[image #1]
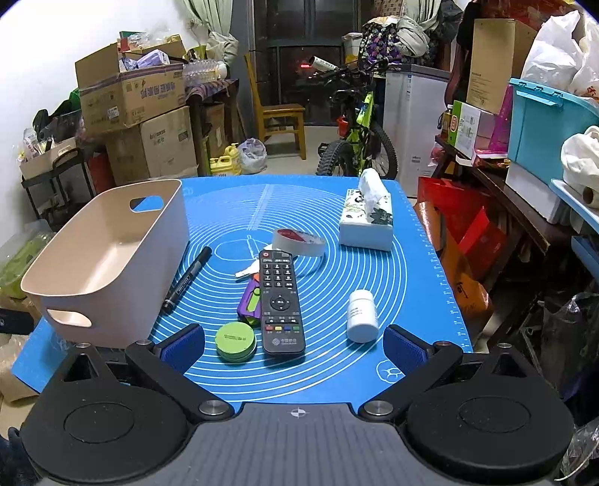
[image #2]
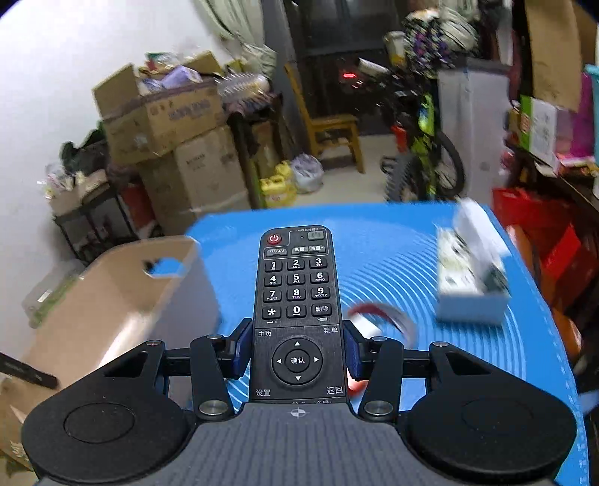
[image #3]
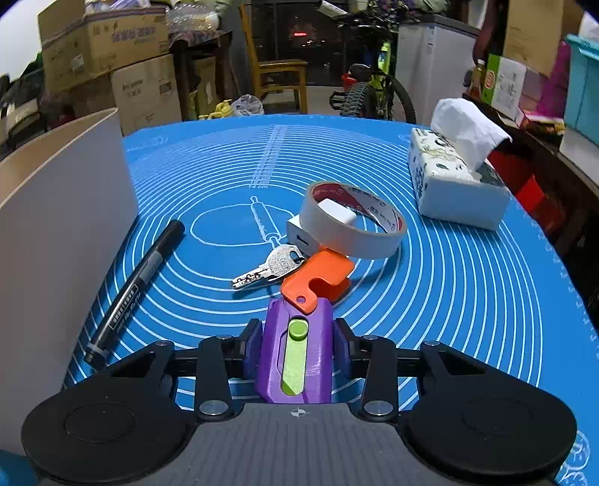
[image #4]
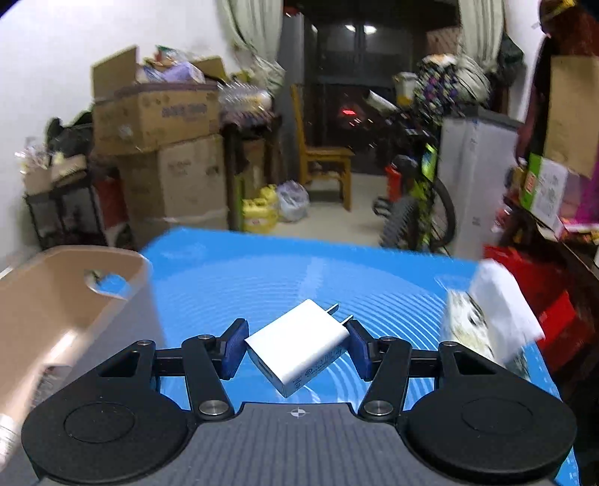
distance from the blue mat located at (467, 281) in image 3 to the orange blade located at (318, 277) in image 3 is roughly 0.133 metres
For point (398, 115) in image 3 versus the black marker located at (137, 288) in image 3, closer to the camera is the black marker located at (137, 288) in image 3.
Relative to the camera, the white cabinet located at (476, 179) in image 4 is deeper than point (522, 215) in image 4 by 0.315 metres.
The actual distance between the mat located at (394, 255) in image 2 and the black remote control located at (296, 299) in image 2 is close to 0.344 metres.
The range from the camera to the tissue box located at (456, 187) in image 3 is 0.221 metres.
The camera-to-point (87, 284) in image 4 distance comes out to 0.278 metres.
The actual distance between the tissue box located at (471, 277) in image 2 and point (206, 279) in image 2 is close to 0.327 metres.
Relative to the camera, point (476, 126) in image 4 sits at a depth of 1.035 metres.
